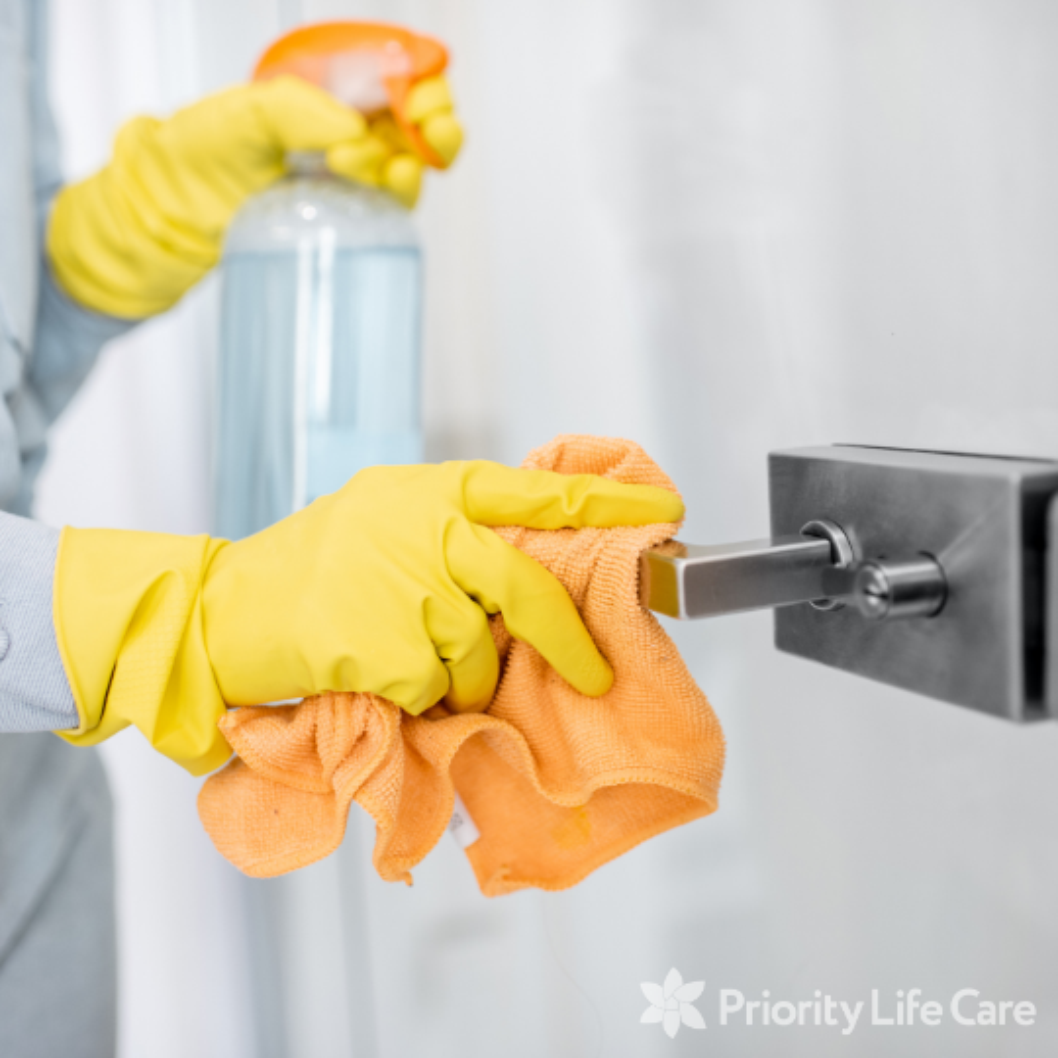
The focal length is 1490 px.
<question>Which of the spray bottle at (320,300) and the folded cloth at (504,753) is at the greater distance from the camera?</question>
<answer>spray bottle</answer>
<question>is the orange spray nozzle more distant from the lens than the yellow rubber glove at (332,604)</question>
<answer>yes</answer>
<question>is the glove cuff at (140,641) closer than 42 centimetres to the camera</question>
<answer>no</answer>
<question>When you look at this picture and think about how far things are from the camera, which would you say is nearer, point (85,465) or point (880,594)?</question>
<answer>point (880,594)</answer>
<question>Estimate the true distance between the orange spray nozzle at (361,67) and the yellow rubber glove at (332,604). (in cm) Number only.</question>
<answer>35.4</answer>
